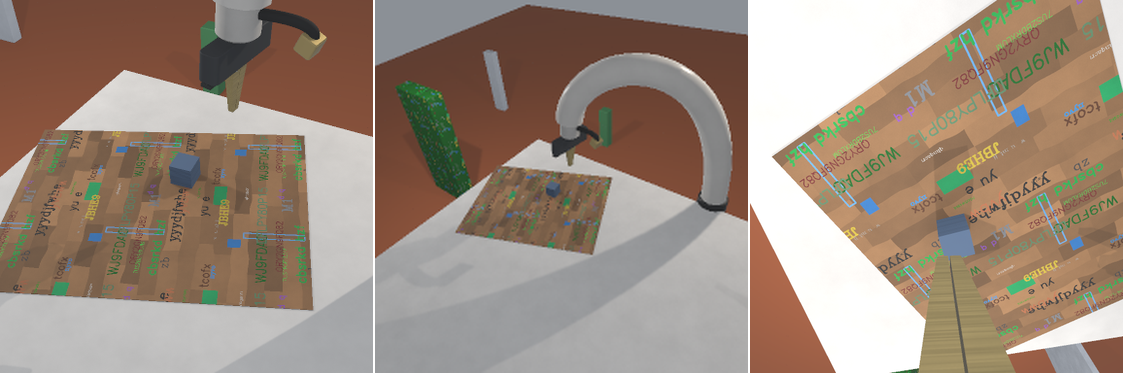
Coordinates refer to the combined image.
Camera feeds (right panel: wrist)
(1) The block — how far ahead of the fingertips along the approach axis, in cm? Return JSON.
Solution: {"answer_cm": 11.3}
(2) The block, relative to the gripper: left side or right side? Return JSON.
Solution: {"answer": "right"}
